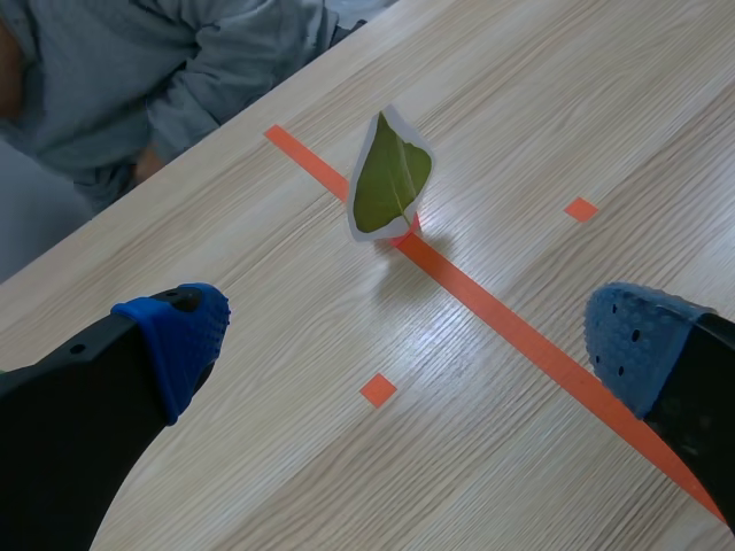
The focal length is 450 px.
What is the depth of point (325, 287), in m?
0.375
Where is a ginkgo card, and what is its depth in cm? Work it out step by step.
Location: (392, 175)
Endpoints: (369, 240), (408, 124)
Size in the image = √((408 − 369)² + (240 − 124)²) = 122 px
Real size ≈ 8.6 cm
Distance = focal length × real size / size in the image = 450 × 8.6 / 122 = 31.7 cm
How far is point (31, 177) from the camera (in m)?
0.832
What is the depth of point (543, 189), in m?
0.366
